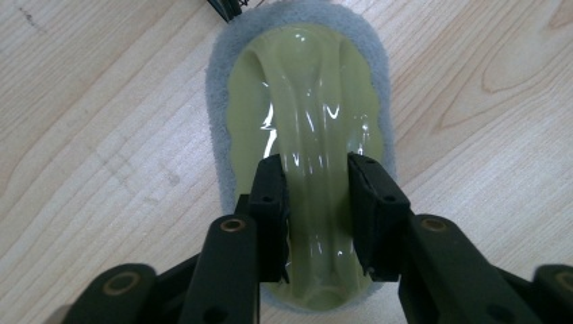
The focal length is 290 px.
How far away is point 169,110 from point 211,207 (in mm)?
53

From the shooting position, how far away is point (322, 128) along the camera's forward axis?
0.090 m

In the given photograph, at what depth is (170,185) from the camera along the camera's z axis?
14.8 cm

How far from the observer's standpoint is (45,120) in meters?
0.143

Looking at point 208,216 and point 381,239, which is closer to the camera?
point 381,239

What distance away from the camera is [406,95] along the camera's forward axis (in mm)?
143

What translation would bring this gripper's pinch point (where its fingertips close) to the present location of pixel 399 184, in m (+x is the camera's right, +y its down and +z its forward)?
(0.047, 0.004, 0.034)

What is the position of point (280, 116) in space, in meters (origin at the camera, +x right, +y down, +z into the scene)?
(-0.002, -0.014, 0.090)

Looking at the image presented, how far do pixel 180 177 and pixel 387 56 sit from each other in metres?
0.118

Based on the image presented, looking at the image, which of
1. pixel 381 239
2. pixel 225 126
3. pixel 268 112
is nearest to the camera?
pixel 381 239

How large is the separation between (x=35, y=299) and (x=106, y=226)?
0.182ft

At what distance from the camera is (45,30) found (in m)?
0.139

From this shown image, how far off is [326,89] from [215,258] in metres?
0.058

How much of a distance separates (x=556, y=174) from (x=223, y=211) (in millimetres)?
168

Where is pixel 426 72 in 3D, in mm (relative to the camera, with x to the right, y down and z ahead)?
(68, -44, 142)

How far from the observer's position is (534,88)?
142mm

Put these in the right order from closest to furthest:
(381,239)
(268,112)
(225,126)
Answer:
(381,239) → (268,112) → (225,126)

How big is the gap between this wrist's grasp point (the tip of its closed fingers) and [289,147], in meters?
0.028

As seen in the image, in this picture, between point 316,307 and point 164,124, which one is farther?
point 164,124

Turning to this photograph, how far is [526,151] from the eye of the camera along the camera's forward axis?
0.476ft

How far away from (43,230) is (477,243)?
8.78 inches

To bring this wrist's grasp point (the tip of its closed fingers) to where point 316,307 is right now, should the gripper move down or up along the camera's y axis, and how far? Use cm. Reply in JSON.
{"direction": "down", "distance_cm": 3.9}

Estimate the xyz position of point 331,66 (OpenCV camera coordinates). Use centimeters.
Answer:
(1.4, -3.0, 9.1)

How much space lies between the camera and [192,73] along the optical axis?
142 mm

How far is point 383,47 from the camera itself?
14.1cm

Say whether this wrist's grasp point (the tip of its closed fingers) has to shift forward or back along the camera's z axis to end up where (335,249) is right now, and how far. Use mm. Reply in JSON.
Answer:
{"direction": "back", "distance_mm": 22}
